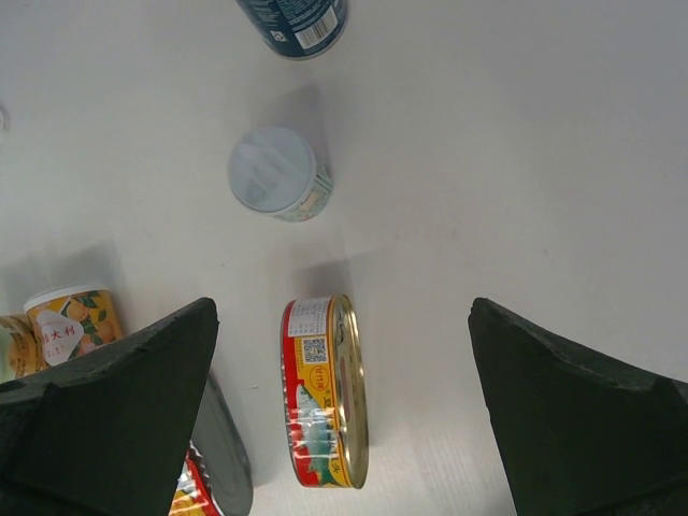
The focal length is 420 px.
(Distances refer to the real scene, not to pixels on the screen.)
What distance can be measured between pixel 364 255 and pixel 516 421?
0.860 ft

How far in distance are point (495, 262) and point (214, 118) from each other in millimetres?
288

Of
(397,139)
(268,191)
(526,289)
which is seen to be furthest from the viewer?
(397,139)

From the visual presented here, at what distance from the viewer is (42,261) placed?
1.409ft

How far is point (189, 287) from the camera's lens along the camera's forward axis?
0.395 metres

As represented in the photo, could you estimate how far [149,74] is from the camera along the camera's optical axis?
41.5 centimetres

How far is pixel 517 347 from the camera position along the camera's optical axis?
105 mm

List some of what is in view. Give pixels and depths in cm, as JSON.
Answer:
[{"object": "oval tin", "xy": [323, 393], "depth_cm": 29.5}]

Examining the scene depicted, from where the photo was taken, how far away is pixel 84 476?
7.5cm

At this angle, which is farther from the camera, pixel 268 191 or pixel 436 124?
pixel 436 124

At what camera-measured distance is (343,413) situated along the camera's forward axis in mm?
292

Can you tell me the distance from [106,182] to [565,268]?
0.432 meters

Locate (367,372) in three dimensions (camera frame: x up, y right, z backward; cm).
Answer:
(-9.8, 1.7, -35.9)

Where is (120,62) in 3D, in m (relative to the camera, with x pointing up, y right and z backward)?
(0.198, -0.230, -0.422)

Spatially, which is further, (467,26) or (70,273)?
(70,273)

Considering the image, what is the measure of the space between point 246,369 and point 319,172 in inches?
7.45

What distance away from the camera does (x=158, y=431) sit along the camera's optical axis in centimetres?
10.3

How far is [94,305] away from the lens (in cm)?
36.7
